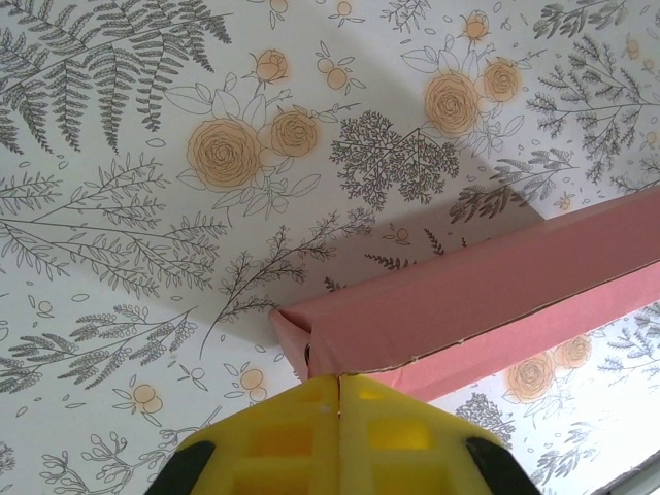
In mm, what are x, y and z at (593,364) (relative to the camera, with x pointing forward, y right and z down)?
(299, 195, 87)

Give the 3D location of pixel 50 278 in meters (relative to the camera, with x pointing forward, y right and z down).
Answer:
(0.204, -0.145, 0.016)

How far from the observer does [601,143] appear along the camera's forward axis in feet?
0.96

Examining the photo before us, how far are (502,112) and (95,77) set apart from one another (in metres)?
0.25

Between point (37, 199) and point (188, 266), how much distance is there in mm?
80

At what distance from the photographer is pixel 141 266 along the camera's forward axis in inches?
8.46

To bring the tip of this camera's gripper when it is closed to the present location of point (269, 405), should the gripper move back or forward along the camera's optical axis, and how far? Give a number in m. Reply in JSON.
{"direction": "back", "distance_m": 0.018}

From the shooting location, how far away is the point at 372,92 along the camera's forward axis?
245 mm

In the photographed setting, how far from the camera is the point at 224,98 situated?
223mm

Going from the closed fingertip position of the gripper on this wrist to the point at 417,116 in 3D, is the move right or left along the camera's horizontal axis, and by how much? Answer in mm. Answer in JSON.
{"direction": "right", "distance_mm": 51}

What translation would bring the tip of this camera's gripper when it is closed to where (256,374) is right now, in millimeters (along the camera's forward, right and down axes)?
(139, -47, 39)

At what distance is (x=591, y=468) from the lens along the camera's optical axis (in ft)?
0.99

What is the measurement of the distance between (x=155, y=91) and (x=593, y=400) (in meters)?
0.36

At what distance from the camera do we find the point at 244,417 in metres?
0.07

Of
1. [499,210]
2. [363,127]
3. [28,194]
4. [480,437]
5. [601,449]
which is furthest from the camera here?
[601,449]

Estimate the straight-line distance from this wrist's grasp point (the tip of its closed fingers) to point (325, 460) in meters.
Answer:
0.04

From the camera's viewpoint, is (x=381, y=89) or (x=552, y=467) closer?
(x=381, y=89)

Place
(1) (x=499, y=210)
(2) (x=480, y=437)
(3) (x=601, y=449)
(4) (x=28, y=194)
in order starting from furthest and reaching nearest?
(3) (x=601, y=449), (1) (x=499, y=210), (4) (x=28, y=194), (2) (x=480, y=437)

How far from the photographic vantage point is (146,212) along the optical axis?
0.21 meters

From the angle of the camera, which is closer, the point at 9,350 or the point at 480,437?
the point at 480,437

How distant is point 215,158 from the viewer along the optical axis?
223mm

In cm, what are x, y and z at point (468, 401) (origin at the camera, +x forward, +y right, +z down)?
(27.1, 9.2, 10.4)

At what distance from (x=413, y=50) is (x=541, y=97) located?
10.1 cm

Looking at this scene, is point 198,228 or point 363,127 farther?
point 363,127

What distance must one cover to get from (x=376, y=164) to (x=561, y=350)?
192mm

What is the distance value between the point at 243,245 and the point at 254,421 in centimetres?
16.5

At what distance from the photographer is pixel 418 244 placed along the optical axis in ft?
0.84
